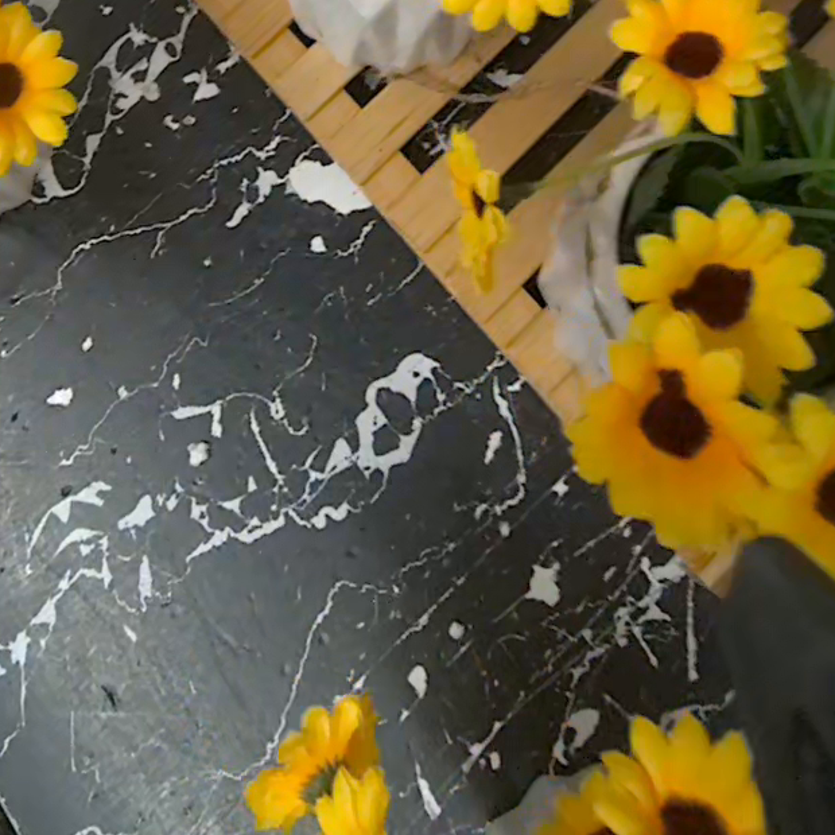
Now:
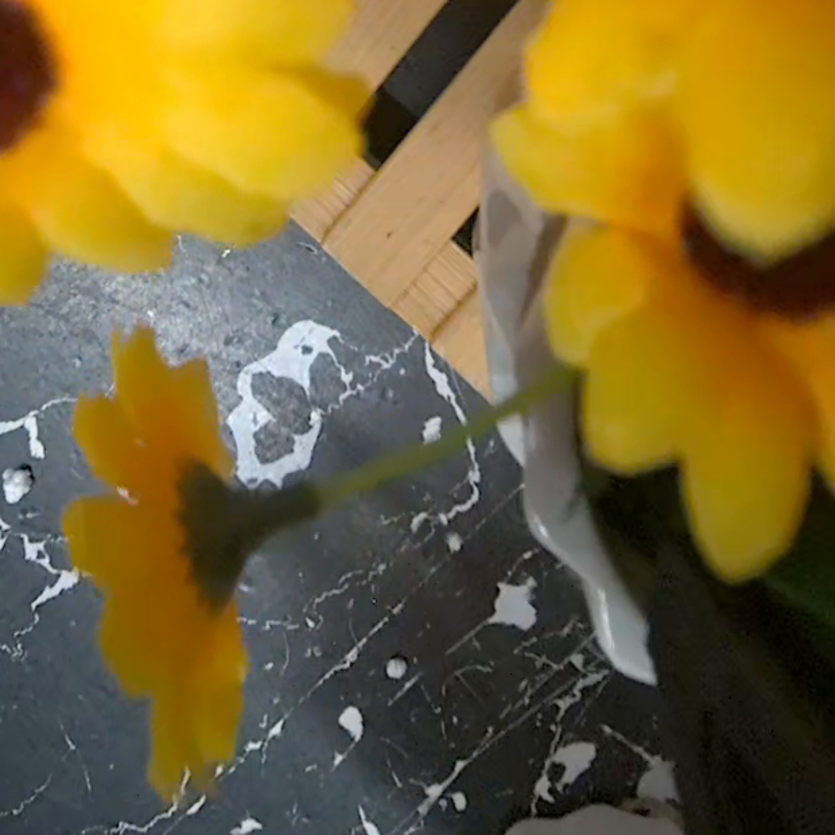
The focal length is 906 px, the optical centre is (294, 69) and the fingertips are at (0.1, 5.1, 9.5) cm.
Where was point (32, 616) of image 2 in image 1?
[186, 567]
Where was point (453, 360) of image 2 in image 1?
[519, 365]
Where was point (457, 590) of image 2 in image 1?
[504, 569]
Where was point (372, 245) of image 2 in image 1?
[474, 284]
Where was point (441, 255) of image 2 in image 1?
[516, 295]
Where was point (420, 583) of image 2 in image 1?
[478, 561]
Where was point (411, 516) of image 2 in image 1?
[476, 506]
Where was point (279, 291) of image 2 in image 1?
[403, 330]
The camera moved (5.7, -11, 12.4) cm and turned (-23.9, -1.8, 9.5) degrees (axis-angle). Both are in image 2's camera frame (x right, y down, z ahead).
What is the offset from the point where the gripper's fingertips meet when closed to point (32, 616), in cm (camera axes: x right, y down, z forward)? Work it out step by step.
Same point in image 1: (186, 567)
Lens distortion: small
With the camera's turn undone = (186, 567) rotated by (23.9, 1.8, -9.5) degrees = (271, 155)
Disparity in y = 155 − 616 = -461 px
Pixels from centre = 155 − 69 = 86 px
Depth = (focal length × move down − pixels from centre × move ahead) ÷ disparity = (906 × (-11) − 86 × 12.4) ÷ (-461) = (-9966 − 1066.4) ÷ (-461) = -11032.4 ÷ (-461) = 23.9 cm
Right of the camera ≈ -6.9 cm
Down from the camera ≈ 13.5 cm
Offset = (right, down, depth) − fingertips = (-6.9, 13.5, 23.9) − (0.1, 5.1, 9.5) = (-7.0, 8.4, 14.4) cm
Between the fingers? no
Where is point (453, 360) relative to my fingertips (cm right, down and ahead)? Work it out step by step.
Same point in image 1: (519, 365)
Lens distortion: small
With the camera's turn undone = (519, 365) rotated by (23.9, 1.8, -9.5) degrees = (554, -63)
Disparity in y = -63 − 360 = -423 px
Pixels from centre = -63 − 69 = -132 px
Depth = (focal length × move down − pixels from centre × move ahead) ÷ disparity = (906 × (-11) − (-132) × 12.4) ÷ (-423) = (-9966 − (-1636.8)) ÷ (-423) = -8329.2 ÷ (-423) = 19.7 cm
Right of the camera ≈ 3.5 cm
Down from the camera ≈ 5.9 cm
Offset = (right, down, depth) − fingertips = (3.5, 5.9, 19.7) − (0.1, 5.1, 9.5) = (3.4, 0.8, 10.2) cm
Between the fingers? no
